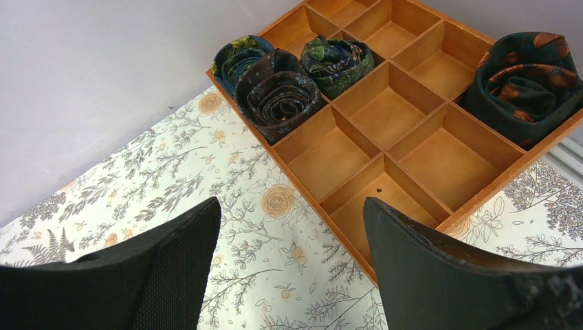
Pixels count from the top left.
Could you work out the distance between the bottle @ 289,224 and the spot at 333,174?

Not in the image.

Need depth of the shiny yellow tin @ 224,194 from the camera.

Not found.

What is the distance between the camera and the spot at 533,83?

Approximately 27.7 cm.

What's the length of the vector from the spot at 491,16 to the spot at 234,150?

Approximately 34.5 cm.

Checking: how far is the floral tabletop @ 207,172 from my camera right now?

Approximately 39.7 cm.

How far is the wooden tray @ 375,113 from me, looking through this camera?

Approximately 36.2 cm.

